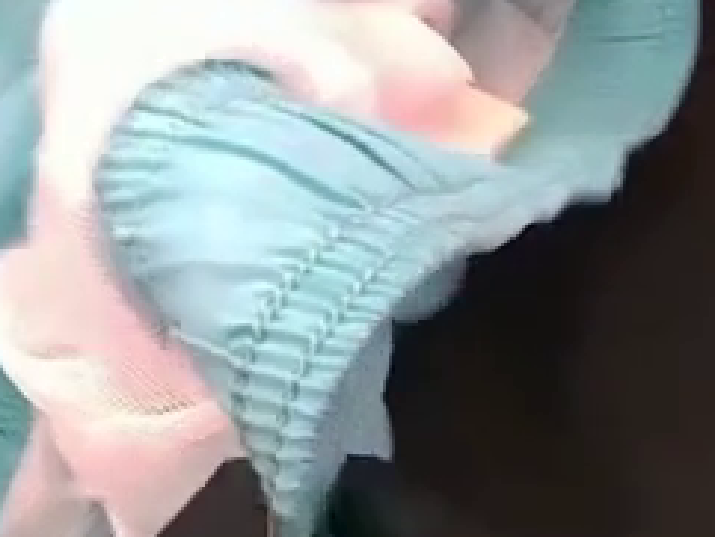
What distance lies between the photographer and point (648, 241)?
14.94 inches

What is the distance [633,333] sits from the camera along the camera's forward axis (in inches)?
14.56

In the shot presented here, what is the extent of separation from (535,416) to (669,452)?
0.153 ft

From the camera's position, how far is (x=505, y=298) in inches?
15.07

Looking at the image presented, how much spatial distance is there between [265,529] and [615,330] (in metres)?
0.305

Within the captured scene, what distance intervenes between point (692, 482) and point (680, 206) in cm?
10.1

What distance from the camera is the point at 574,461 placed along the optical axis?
362 millimetres

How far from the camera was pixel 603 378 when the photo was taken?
368 mm

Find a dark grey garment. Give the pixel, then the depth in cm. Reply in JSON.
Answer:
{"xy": [680, 387], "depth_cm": 36.2}

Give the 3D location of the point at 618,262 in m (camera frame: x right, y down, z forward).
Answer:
(0.095, -0.001, 0.379)

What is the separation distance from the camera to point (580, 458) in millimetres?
361

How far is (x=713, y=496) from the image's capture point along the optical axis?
0.352 m

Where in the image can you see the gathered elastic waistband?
(265,419)

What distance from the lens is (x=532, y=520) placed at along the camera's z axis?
0.358 meters

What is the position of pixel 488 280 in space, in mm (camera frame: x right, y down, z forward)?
(48, 5, 386)
